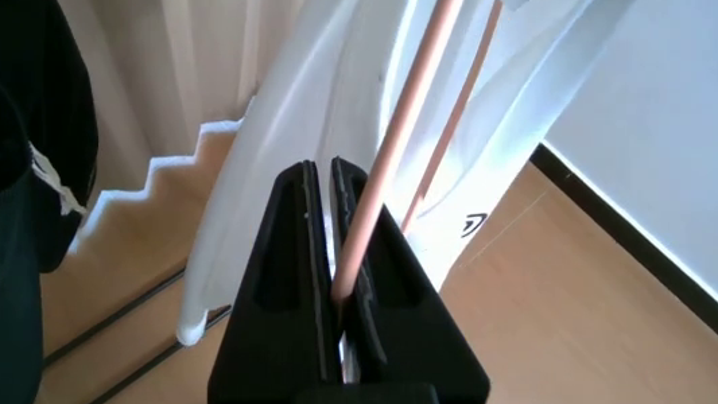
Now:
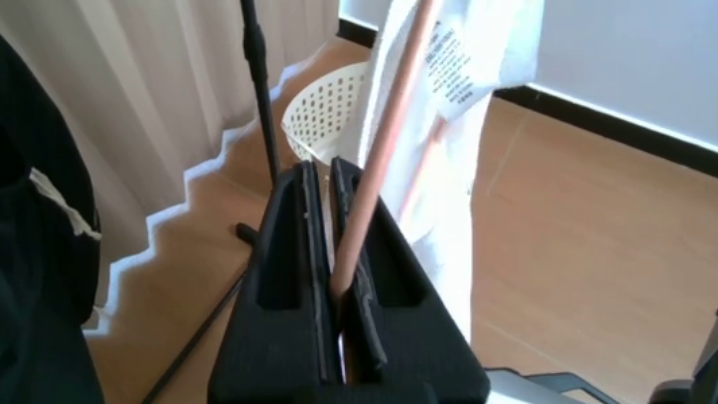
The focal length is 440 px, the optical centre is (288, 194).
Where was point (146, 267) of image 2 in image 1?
[134, 204]
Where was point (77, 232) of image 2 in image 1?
[64, 211]
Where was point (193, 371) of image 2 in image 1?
[144, 318]
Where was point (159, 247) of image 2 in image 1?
[154, 190]
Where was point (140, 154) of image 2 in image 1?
[163, 99]
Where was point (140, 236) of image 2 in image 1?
[139, 175]
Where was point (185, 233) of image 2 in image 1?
[181, 185]
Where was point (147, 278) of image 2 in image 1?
[132, 215]
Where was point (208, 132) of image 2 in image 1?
[237, 95]
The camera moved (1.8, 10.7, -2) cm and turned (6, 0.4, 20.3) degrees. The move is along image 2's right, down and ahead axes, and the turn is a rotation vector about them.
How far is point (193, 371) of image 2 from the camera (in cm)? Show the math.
In image 1: (144, 318)
Lens distortion: small
Corrected for the turn = (144, 318) rotated by (-6, -0.4, -20.3) degrees = (197, 414)
Parallax in y = 414 - 371 = 43 px
Pixels from centre = 414 - 194 = 220 px
Depth = (focal length × move down - pixels from centre × move ahead) / parallax = (440 × 10.7 - 220 × (-2)) / 43 = (4708 - (-440)) / 43 = 5148 / 43 = 119.7 cm
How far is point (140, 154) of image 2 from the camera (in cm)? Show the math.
In image 1: (163, 99)
Lens distortion: small
Corrected for the turn = (163, 99) rotated by (-6, -0.4, -20.3) degrees = (144, 194)
Parallax in y = 194 - 154 = 40 px
Pixels from centre = 194 - 194 = 0 px
Depth = (focal length × move down - pixels from centre × move ahead) / parallax = (440 × 10.7 - 0 × (-2)) / 40 = (4708 - 0) / 40 = 4708 / 40 = 117.7 cm
